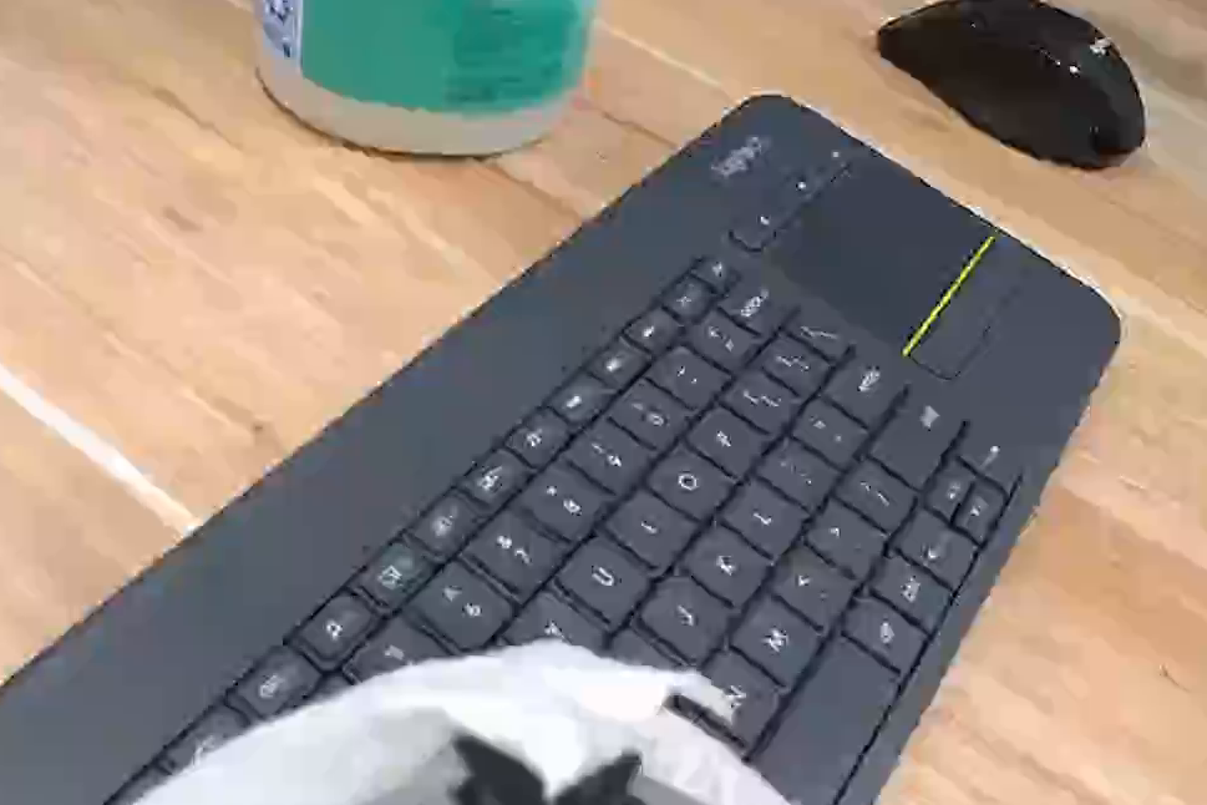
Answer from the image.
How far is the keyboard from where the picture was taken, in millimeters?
294 millimeters
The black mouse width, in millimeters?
54 millimeters
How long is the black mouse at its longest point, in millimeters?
100 millimeters
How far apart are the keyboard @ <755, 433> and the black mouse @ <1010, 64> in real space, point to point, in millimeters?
230 millimeters
